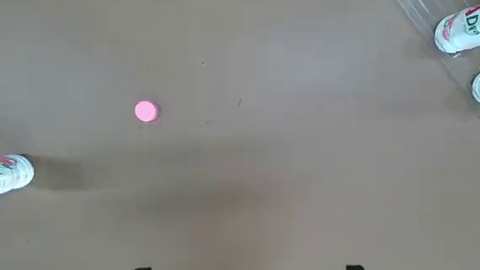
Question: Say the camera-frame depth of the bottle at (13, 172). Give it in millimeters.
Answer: It's 582 millimeters away.

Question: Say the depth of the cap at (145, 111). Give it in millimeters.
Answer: It's 610 millimeters away.

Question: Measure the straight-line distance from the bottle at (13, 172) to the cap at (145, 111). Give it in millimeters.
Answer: Just about 257 millimeters.

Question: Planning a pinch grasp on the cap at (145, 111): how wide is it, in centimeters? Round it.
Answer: 4 centimeters or so.

